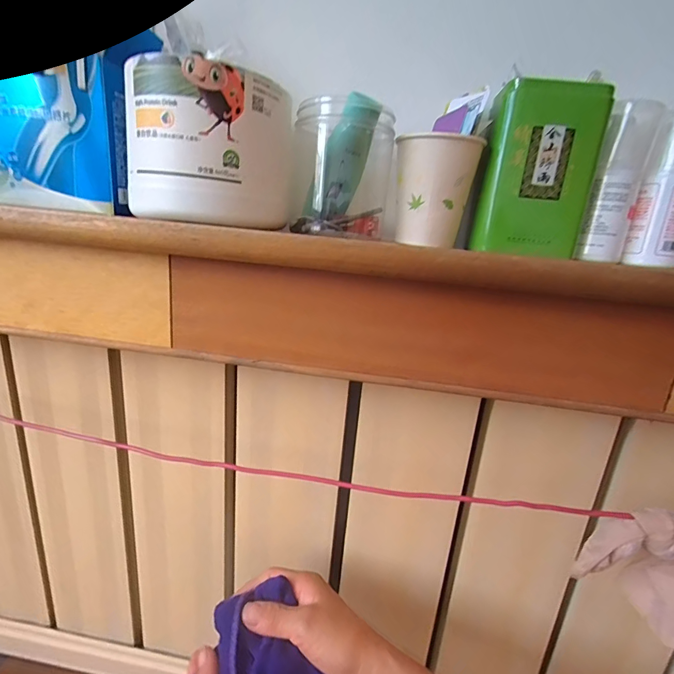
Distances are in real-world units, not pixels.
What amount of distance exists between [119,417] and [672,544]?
0.48 m

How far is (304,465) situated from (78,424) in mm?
247

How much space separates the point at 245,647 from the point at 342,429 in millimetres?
193

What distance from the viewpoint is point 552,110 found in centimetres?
29.1

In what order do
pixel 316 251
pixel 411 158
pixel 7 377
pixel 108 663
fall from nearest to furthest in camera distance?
pixel 316 251, pixel 411 158, pixel 7 377, pixel 108 663

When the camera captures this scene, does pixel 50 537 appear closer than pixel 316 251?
No

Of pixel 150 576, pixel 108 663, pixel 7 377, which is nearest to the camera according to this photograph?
pixel 7 377

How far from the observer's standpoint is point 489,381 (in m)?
0.28

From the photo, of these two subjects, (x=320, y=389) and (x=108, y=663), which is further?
(x=108, y=663)

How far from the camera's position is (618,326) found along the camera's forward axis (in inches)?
9.94

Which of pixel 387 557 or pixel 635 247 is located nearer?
pixel 635 247

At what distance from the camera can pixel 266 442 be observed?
0.38m

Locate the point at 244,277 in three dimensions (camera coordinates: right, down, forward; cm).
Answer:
(-6.9, -4.5, 28.3)

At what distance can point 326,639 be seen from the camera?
0.977ft

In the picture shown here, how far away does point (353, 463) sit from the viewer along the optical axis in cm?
37.1

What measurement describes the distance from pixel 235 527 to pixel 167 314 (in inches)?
10.05

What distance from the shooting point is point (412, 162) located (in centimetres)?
30.7

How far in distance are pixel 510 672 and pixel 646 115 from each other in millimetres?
568

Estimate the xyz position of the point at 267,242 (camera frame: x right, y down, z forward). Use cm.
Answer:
(-4.6, -6.3, 25.4)

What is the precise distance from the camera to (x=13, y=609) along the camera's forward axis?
497 millimetres

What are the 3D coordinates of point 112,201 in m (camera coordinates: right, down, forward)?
(-0.194, -0.117, 0.328)

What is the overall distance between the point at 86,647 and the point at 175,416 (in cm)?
37.4

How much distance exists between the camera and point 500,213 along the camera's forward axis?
1.013ft
